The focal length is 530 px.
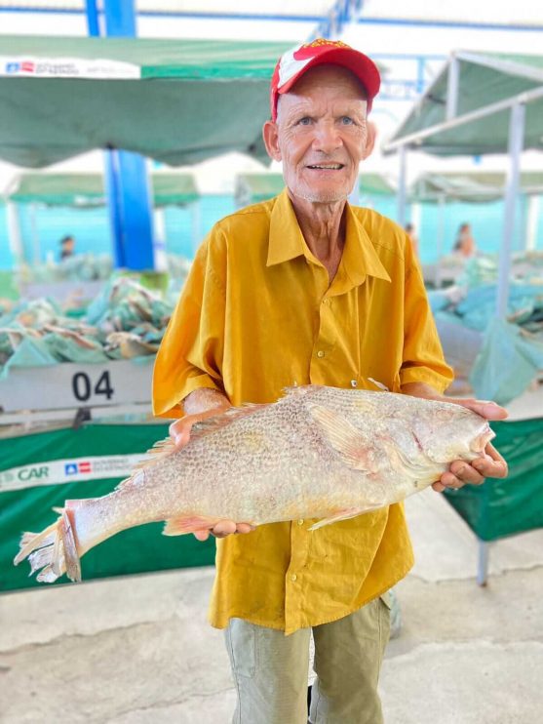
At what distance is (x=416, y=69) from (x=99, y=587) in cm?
1580

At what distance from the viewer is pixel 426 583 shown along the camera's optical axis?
3.04 metres

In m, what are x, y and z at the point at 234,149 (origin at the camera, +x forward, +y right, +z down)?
(5.38, -0.38, -2.17)

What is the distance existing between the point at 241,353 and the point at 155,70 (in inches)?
79.4

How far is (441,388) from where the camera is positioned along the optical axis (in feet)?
5.03

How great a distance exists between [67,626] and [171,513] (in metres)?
1.94

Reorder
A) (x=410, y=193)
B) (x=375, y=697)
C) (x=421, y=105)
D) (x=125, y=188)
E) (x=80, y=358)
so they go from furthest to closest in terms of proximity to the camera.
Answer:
(x=410, y=193), (x=125, y=188), (x=421, y=105), (x=80, y=358), (x=375, y=697)

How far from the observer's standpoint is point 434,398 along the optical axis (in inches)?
57.6

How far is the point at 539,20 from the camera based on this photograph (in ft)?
39.7

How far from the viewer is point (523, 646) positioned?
2562mm

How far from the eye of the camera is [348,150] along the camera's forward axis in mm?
1271

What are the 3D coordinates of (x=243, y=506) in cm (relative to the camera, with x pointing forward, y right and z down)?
(128, -7, 35)

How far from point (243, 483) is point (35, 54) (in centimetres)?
261

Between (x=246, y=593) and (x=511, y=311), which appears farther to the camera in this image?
(x=511, y=311)

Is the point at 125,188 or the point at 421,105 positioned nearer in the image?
the point at 421,105

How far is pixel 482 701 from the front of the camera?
228cm

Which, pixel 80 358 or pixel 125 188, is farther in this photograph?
pixel 125 188

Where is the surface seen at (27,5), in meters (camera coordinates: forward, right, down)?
(10.16, -4.70, -6.87)

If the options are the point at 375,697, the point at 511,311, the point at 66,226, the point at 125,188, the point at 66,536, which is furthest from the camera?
the point at 66,226

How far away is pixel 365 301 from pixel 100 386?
1867 millimetres

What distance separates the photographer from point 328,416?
1.29 m

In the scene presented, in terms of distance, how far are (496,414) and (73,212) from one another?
2054cm

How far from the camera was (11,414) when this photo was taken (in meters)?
2.83
